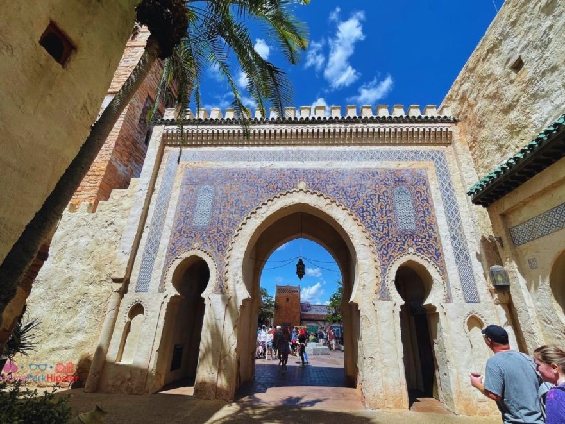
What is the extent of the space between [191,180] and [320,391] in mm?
5689

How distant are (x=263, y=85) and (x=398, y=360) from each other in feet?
18.7

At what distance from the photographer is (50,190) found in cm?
217

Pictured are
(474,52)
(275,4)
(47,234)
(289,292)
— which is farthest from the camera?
(289,292)

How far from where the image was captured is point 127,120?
28.9ft

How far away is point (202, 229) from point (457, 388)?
5.81 meters

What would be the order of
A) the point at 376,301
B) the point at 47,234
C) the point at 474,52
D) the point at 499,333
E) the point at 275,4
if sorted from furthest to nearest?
the point at 474,52
the point at 376,301
the point at 275,4
the point at 47,234
the point at 499,333

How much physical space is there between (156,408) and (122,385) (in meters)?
1.22

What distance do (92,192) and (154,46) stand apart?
17.9 feet

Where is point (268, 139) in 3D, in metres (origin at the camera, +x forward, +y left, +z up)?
(7.34, 0.36, 1.86)

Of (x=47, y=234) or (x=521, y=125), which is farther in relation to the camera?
(x=521, y=125)

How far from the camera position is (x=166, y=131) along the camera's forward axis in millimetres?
7565

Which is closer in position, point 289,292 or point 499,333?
point 499,333

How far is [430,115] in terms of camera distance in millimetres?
7293

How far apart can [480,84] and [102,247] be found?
928 cm

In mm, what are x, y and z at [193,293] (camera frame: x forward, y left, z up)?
(7724, 2390, -2188)

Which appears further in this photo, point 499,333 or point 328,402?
point 328,402

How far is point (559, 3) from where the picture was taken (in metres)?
4.51

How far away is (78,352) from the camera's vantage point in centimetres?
579

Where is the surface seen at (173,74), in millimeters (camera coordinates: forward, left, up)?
(5266, 1991, 2523)

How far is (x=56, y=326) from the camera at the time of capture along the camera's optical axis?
6.03 meters

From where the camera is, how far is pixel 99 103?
2.61 metres

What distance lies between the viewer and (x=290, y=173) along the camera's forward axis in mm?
6919
